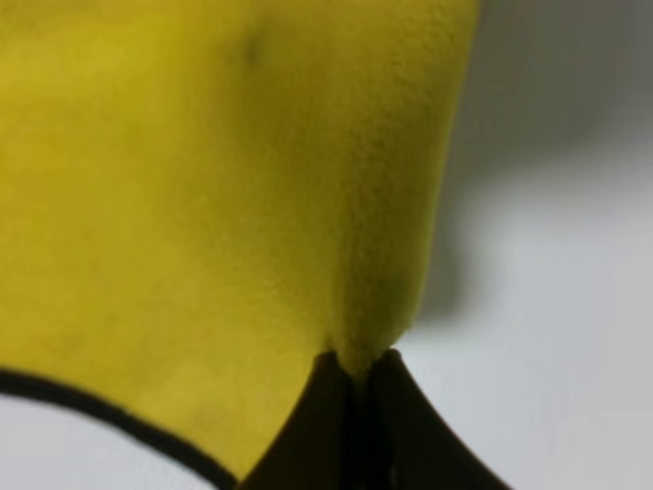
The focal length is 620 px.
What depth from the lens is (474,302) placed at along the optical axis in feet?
0.586

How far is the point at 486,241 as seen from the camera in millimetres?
174

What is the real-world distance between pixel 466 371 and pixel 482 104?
7.7cm

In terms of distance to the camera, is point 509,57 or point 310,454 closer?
point 310,454

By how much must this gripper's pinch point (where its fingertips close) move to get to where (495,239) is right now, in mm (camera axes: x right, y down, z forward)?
(42, -33, 50)

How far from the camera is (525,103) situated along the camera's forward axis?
0.165m

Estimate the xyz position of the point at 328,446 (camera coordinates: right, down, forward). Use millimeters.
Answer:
(-1, 28, 89)

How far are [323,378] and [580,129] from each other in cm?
10.1

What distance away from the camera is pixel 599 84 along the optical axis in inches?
6.28

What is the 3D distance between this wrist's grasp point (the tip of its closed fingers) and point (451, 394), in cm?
7.3

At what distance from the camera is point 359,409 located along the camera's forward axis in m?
0.109

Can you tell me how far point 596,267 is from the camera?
0.169 metres

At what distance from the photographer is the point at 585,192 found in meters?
0.165

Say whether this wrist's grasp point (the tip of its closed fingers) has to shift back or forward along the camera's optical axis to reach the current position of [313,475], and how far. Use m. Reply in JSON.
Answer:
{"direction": "back", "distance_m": 0.042}

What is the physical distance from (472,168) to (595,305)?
0.051 metres

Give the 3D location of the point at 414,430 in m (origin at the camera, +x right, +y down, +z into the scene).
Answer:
(0.012, 0.027, 0.092)

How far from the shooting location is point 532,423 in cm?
18.3

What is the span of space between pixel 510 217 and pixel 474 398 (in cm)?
5.6

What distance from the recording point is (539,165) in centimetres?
16.7

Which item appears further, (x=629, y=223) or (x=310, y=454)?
(x=629, y=223)

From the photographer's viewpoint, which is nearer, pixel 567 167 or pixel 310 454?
pixel 310 454

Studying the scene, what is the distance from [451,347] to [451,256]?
0.028 metres

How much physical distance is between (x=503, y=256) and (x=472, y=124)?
0.124 ft

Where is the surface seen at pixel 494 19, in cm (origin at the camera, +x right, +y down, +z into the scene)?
(4.2, -6.0, 16.2)

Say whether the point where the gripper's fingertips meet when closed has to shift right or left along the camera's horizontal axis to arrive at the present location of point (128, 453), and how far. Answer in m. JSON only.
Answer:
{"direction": "left", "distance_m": 0.075}
